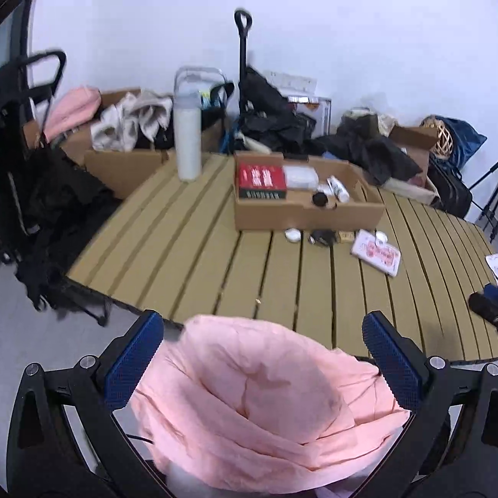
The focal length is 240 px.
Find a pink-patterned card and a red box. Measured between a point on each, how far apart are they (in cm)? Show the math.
Pink-patterned card: at (377, 252), depth ≈ 42.5 cm
Red box: at (262, 180), depth ≈ 52.2 cm
Difference in the image plane ≈ 27.6 cm
Depth difference = 52.2 − 42.5 = 9.7 cm
Distance = √(difference in the image plane² + depth difference²) = √(27.6² + 9.7²) = 29.3 cm
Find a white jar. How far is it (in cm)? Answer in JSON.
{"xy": [293, 235], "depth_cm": 44.4}
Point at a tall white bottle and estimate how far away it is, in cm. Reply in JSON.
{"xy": [187, 138], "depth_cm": 48.1}
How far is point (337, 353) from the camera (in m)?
0.261
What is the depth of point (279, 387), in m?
0.196
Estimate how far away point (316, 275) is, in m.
0.393
